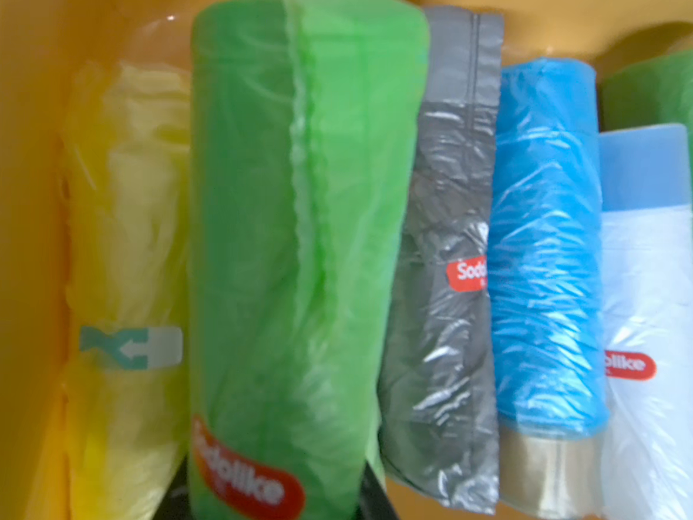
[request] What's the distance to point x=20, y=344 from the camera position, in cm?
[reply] 8.0cm
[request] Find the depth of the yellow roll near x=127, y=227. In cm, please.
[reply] 9.3cm
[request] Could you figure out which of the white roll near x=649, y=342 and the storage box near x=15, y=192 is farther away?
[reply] the white roll
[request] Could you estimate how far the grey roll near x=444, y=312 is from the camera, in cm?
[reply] 13.5cm
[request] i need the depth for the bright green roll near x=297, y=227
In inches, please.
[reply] 2.2in
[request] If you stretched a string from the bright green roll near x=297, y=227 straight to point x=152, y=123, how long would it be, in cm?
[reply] 6.3cm
